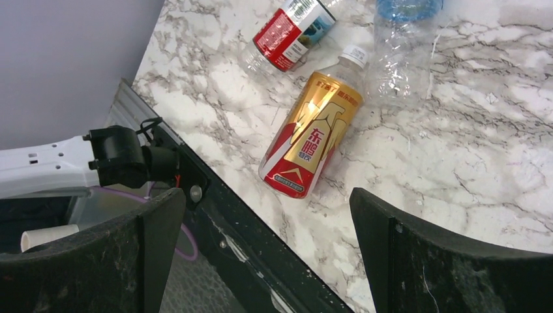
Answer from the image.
<question>How much more forward travel do the fingers need to be level with the bottle seen at <310, 135>? Tell me briefly.</question>
<answer>134 millimetres more.</answer>
<question>The bottle seen at <310, 135> sideways from the fingers: how far? Tell me briefly.</question>
<answer>43 millimetres to the right, roughly.</answer>
